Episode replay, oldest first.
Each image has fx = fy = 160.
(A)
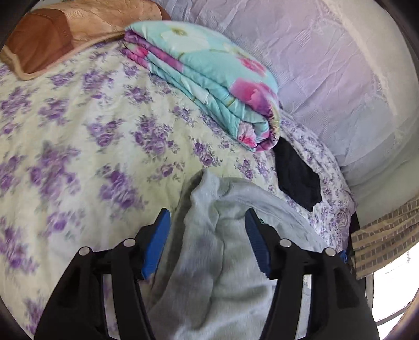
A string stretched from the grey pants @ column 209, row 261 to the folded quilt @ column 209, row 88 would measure 0.307 metres.
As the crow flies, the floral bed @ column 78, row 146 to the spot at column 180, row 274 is 0.174 metres.
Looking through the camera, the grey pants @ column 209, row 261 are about 0.144 metres away.
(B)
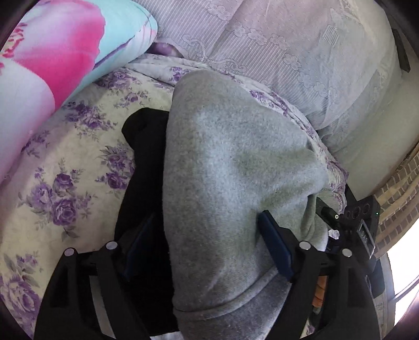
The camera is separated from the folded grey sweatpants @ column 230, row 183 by 0.092 metres.
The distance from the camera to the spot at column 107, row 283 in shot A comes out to 0.101 metres.
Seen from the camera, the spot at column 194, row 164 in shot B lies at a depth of 0.084 metres.
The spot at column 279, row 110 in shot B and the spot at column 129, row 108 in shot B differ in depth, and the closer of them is the spot at column 129, row 108 in shot B.
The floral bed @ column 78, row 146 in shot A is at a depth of 0.137 metres.
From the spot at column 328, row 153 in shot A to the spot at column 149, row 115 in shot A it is 0.852 metres.
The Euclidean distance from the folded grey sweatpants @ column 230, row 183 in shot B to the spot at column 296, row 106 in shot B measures 0.427 metres.
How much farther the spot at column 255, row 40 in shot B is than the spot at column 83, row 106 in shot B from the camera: 0.127 metres.
